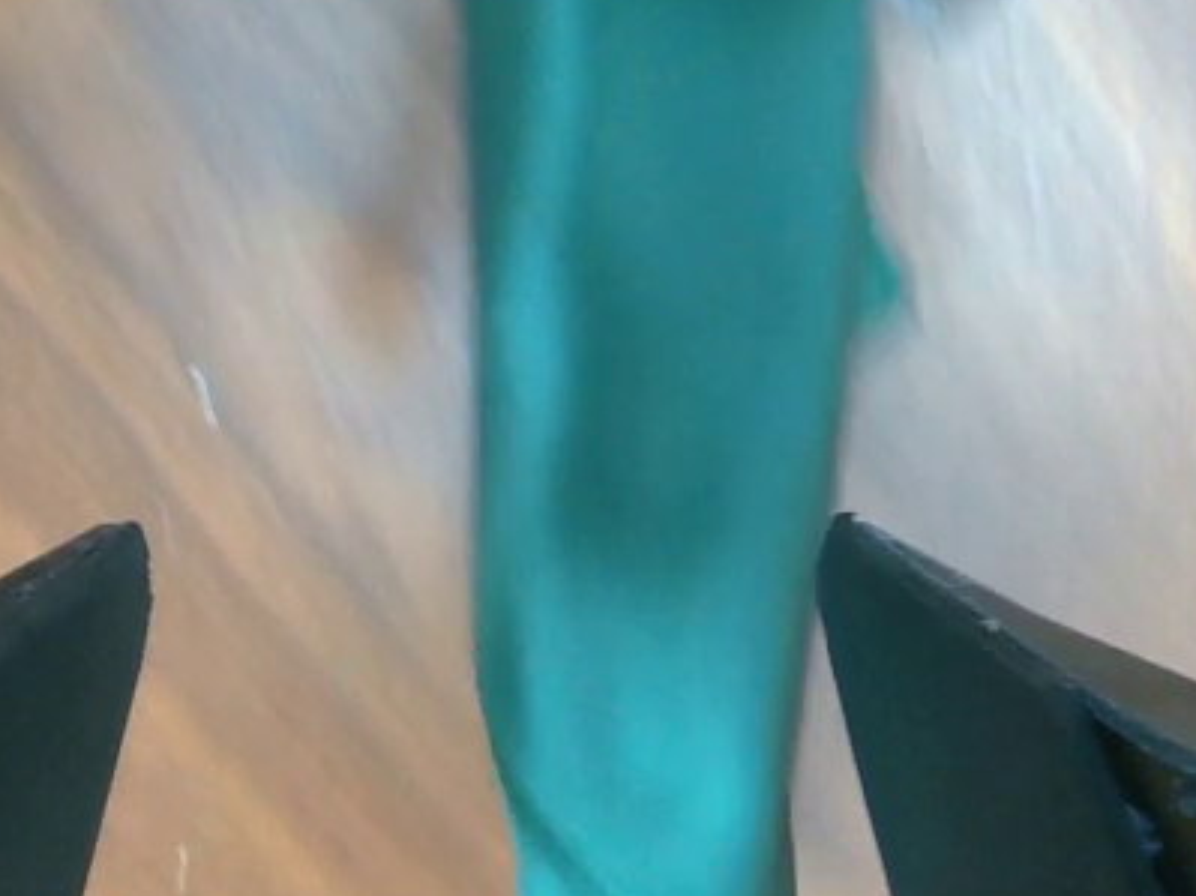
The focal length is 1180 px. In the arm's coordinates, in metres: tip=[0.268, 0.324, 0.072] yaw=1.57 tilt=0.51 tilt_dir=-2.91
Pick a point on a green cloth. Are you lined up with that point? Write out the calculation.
Green cloth: pixel (663, 55)
Spot straight below the gripper: (529, 381)
Offset right in the image ≈ 0.020 m
Offset up in the image ≈ 0.055 m
Image right, in the arm's axes = (cos(yaw), sin(yaw)) = (cos(1.57), sin(1.57)) = (0.001, 1.000)
Image up, in the arm's axes = (-sin(yaw), cos(yaw)) = (-1.000, 0.001)
Move = offset right · image right + offset up · image up = 0.020 · (0.001, 1.000) + 0.055 · (-1.000, 0.001) = (-0.055, 0.020) m
New position = tip + move = (0.268, 0.324) + (-0.055, 0.020) = (0.213, 0.344) m
Length of the move = √((-0.055)² + 0.020²) = 0.059 m
Lined up (within 0.02 m)? 0.059 ≥ 0.02, so no
